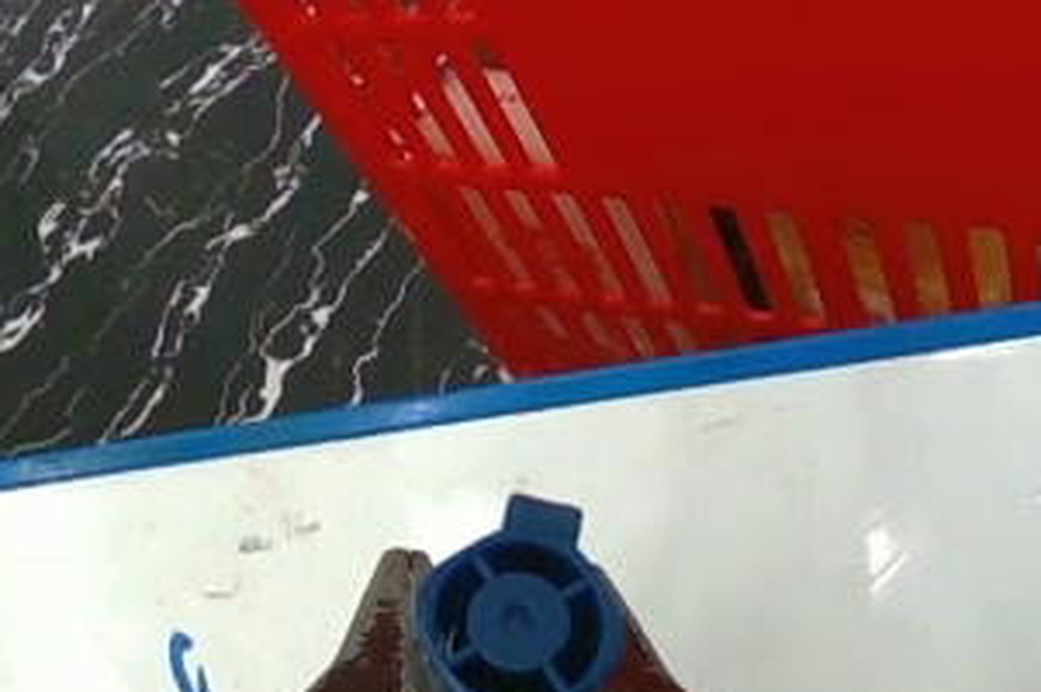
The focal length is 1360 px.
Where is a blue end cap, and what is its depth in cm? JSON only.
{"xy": [520, 617], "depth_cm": 9.9}
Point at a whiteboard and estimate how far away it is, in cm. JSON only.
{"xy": [942, 558], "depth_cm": 22.5}
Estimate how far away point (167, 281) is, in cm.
57.5
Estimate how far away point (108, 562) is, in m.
0.253
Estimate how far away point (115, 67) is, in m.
0.719
